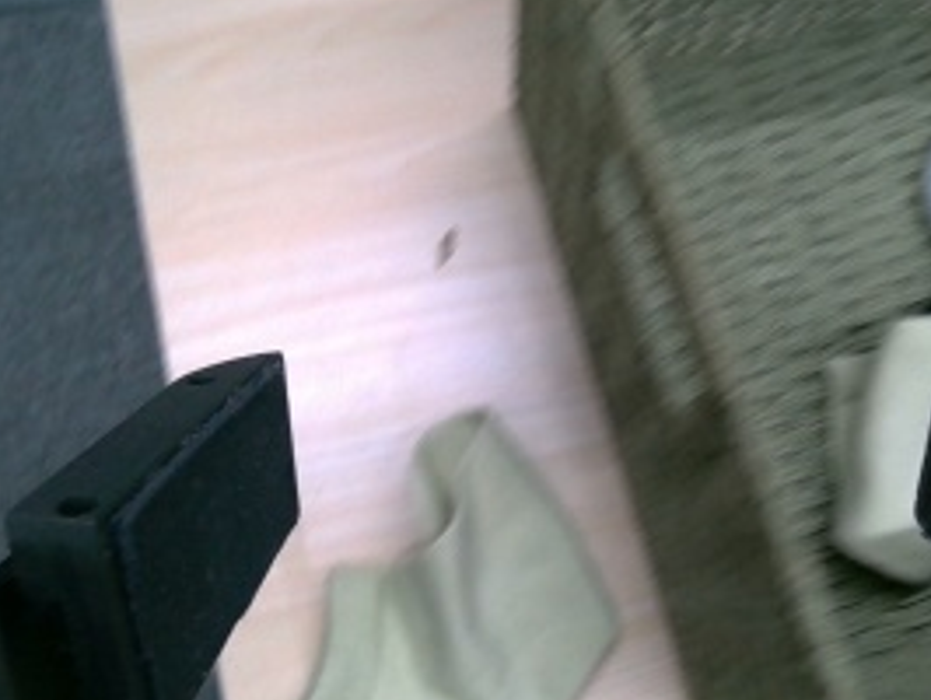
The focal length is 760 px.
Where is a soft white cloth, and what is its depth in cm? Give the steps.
Location: (883, 383)
Edges: (860, 561), (930, 316)
Span in the image = √((930 - 860)² + (561 - 316)²) = 255 px
Physical span ≈ 8.8 cm
Depth = focal length × physical span / span in the image = 760 × 8.8 / 255 = 26.2 cm
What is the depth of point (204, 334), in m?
0.283
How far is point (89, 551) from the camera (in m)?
0.061
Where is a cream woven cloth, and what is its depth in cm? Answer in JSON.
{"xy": [470, 638], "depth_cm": 25.9}
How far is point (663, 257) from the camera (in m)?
0.190
